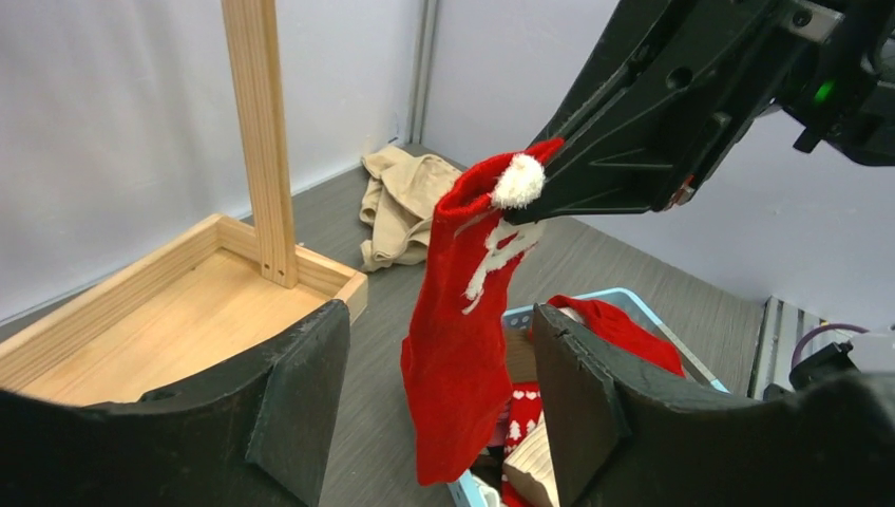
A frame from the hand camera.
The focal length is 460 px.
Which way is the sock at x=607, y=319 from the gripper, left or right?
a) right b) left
a) right
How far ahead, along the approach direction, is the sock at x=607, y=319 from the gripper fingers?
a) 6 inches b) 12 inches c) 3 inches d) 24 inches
a) 6 inches
